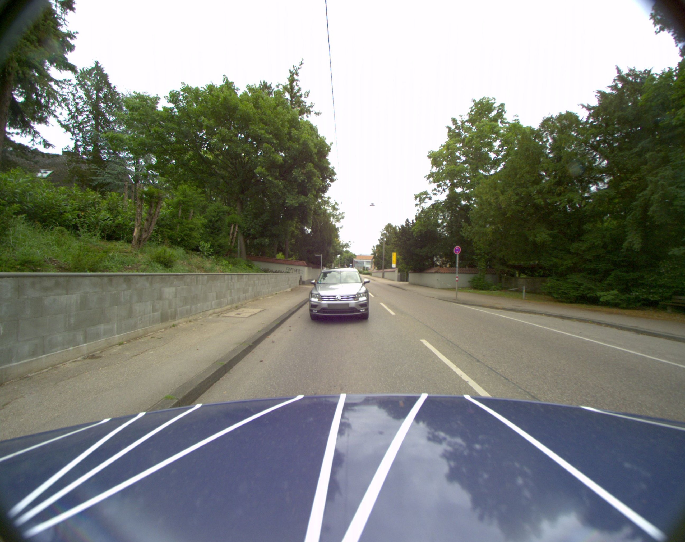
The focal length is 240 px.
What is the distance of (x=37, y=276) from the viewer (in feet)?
12.8

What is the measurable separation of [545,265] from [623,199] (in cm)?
426

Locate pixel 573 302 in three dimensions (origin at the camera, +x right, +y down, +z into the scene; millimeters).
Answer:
(11621, 1467, 12148)

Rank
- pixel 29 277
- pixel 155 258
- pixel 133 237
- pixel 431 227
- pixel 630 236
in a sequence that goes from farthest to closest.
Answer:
1. pixel 431 227
2. pixel 630 236
3. pixel 133 237
4. pixel 155 258
5. pixel 29 277

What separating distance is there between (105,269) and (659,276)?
19.5m

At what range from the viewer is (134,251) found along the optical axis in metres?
7.69

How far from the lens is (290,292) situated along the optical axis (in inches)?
638

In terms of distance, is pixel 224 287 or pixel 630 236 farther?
pixel 630 236

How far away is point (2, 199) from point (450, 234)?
29.3 m

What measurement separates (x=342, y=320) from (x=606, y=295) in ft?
39.4

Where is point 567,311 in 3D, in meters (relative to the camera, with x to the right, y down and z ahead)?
(9.59, 1.63, 10.33)

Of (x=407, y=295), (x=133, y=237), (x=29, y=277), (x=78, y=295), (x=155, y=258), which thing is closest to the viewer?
(x=78, y=295)

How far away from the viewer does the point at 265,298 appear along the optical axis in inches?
474

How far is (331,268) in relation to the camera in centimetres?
7712

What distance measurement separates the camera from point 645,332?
688cm

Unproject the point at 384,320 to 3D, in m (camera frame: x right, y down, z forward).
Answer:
(1.34, 1.54, 7.97)

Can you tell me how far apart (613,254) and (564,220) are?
2624mm

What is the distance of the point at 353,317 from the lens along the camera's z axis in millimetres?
6759

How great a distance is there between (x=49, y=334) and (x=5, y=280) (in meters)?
1.35

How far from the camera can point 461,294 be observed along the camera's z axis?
17728 mm

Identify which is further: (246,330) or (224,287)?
(224,287)

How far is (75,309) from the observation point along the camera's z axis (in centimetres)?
349

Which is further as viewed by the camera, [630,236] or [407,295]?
[407,295]
